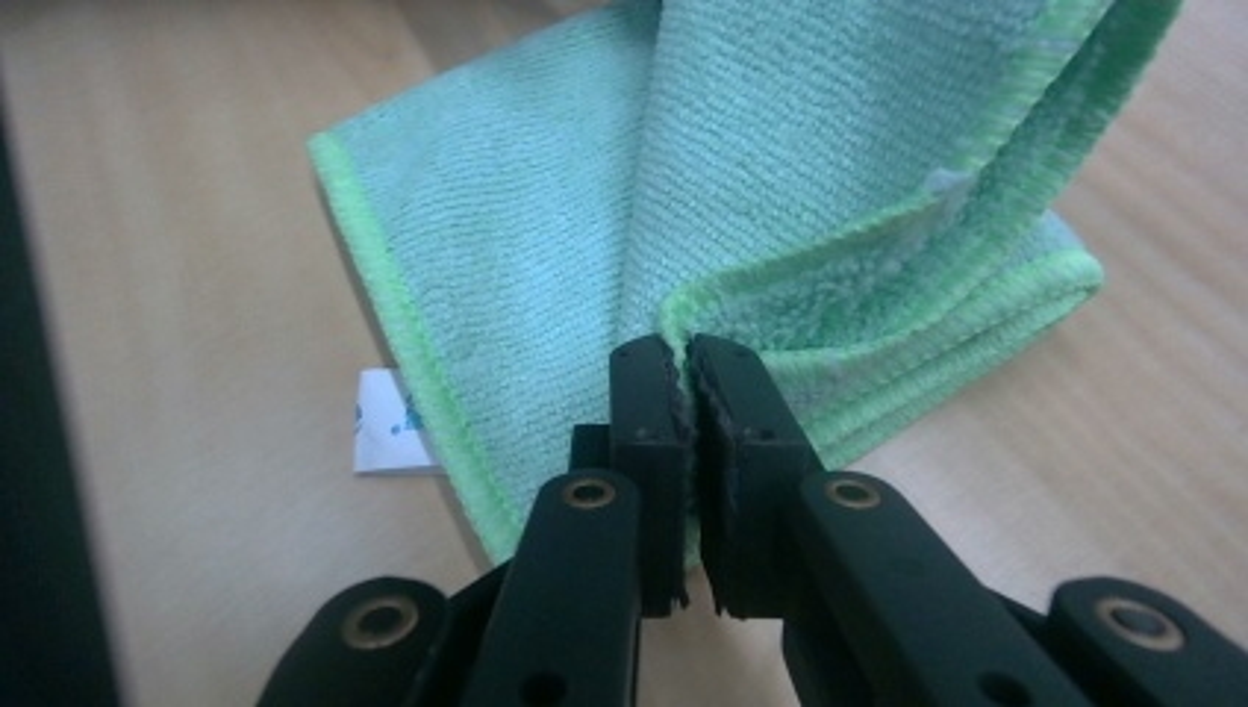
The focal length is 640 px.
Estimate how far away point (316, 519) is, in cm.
12.2
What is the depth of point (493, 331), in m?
0.117
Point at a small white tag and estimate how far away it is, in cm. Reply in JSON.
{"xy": [392, 446], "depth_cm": 12.5}
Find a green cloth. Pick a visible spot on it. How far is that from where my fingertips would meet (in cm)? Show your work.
Where the fingertips would meet: at (673, 390), depth ≈ 11.2 cm
Green cloth: at (760, 172), depth ≈ 10.6 cm
Ahead = object depth - fingertip depth = 10.6 - 11.2 = -0.6 cm
Right of the fingertips ≈ 1.4 cm
Down from the fingertips ≈ -3.6 cm
Total distance = √(ahead² + right² + down²) = √((-0.6)² + 1.4² + (-3.6)²) = 3.9 cm
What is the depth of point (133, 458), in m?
0.130
